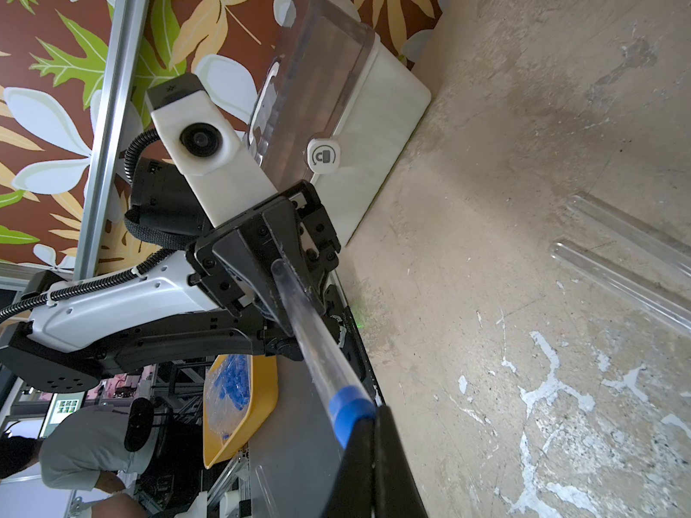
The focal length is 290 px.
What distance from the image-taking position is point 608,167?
246mm

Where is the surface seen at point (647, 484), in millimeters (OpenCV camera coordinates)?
(215, 149, 190)

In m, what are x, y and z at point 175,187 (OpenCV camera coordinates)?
(-0.140, -0.056, 0.253)

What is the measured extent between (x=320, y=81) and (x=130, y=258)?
0.538 m

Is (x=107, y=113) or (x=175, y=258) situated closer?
(x=175, y=258)

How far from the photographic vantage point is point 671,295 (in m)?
0.197

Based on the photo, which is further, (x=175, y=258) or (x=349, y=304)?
(x=349, y=304)

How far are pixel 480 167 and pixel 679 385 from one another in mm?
268

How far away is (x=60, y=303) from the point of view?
31.8 centimetres

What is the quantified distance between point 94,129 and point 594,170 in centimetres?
69.9

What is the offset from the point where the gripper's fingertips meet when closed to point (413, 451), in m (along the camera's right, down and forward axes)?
(0.080, 0.176, 0.267)

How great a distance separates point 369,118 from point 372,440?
0.439 m

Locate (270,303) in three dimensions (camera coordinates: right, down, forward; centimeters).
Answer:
(-4.2, 2.4, 17.2)

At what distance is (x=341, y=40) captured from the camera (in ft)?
1.269

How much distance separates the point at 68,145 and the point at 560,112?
714 mm

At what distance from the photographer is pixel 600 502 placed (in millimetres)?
209

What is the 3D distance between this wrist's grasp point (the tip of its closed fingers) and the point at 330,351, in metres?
0.033

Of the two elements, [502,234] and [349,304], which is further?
[349,304]

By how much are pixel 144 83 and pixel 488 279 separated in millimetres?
585

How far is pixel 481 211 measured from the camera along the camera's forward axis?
13.70 inches

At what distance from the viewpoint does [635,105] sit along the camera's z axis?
237 mm

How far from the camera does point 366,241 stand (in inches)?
21.31

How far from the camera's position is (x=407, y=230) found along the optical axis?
1.488 feet

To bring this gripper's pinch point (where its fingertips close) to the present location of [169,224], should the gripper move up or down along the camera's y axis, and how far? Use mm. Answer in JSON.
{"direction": "up", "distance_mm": 78}

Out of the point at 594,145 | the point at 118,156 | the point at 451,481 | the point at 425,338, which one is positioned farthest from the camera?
the point at 118,156

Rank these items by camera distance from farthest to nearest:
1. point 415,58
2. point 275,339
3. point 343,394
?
point 415,58, point 275,339, point 343,394

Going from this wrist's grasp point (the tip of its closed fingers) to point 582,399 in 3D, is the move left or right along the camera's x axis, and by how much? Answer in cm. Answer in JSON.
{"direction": "right", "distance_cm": 19.2}
